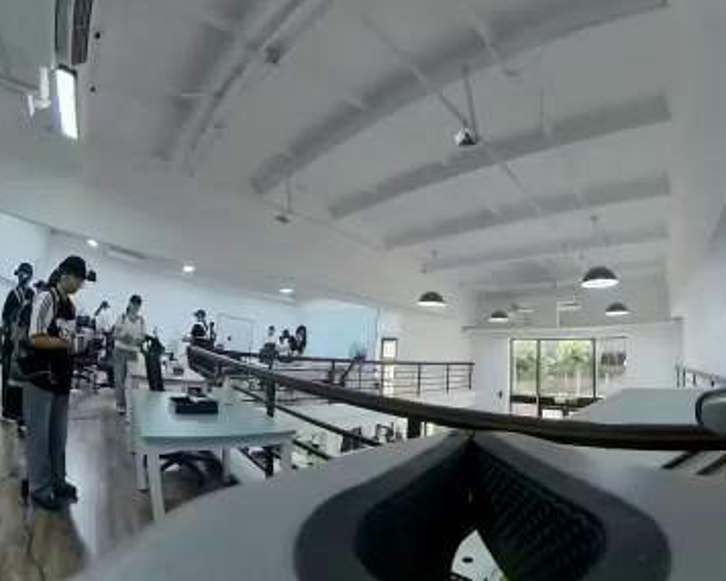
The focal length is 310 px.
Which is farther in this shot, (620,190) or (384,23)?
(620,190)

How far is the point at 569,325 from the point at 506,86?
17.642 ft

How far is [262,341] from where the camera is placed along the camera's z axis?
6456 millimetres

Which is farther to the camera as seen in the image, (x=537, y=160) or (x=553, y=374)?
(x=553, y=374)

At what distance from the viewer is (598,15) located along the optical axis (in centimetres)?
130.6

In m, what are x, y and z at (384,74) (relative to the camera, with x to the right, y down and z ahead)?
(0.088, -2.065, 2.620)

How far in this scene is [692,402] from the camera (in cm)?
122.7

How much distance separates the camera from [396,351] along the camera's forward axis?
6.366 meters

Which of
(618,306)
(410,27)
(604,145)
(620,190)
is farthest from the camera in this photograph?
(618,306)

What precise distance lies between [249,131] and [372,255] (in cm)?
356.8

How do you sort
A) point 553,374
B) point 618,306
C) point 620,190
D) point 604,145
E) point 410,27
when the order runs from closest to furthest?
1. point 410,27
2. point 604,145
3. point 620,190
4. point 618,306
5. point 553,374

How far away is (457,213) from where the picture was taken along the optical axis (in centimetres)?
524.5

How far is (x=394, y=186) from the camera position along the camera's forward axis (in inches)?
187.91

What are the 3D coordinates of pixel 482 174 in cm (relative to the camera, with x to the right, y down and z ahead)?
(162.4, -168.1, 395.8)

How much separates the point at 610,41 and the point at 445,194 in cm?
326.7

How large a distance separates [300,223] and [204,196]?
1.732m

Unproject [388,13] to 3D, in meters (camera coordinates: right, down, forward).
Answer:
(0.041, -2.202, 1.977)

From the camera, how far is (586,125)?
2.578 meters

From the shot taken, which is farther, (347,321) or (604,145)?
(347,321)

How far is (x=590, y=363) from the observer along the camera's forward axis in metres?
5.239

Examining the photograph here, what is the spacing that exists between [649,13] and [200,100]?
13.736ft

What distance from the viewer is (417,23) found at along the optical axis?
2018 mm

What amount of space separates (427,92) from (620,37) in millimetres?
1860
